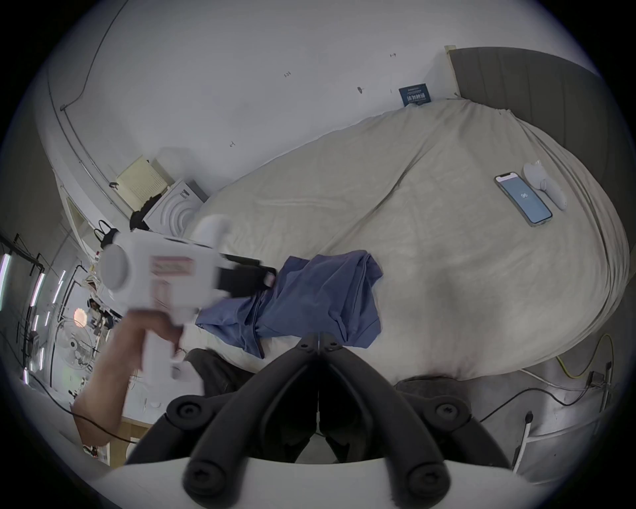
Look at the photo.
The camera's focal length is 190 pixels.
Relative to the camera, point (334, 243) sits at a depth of 38.1 cm.
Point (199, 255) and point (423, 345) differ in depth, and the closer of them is point (199, 255).
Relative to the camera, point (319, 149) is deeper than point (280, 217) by 24.9 cm.
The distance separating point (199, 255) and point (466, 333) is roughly 31.6 cm.
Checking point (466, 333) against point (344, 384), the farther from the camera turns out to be point (466, 333).
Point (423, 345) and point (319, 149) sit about 86.1 cm from each other.
